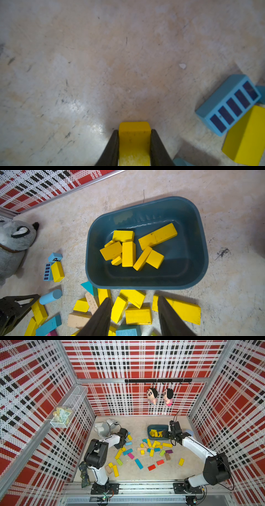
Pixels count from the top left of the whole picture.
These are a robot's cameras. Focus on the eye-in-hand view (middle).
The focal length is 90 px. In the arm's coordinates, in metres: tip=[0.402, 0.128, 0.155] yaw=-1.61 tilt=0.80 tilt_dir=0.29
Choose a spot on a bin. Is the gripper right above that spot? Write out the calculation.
Bin: at (200, 239)
Going straight down, the gripper lands at: (152, 291)
Offset right in the image ≈ 0.095 m
Offset up in the image ≈ 0.088 m
Image right, in the arm's axes = (cos(yaw), sin(yaw)) = (cos(-1.61), sin(-1.61)) = (-0.039, -0.999)
Image up, in the arm's axes = (-sin(yaw), cos(yaw)) = (0.999, -0.039)
Move = offset right × image right + offset up × image up = 0.095 × (-0.039, -0.999) + 0.088 × (0.999, -0.039) = (0.084, -0.098) m
Goal = tip + move = (0.402, 0.128) + (0.084, -0.098) = (0.486, 0.030) m
Distance to move = √(0.084² + (-0.098)²) = 0.129 m
Lined up (within 0.02 m)? 0.129 ≥ 0.02, so no
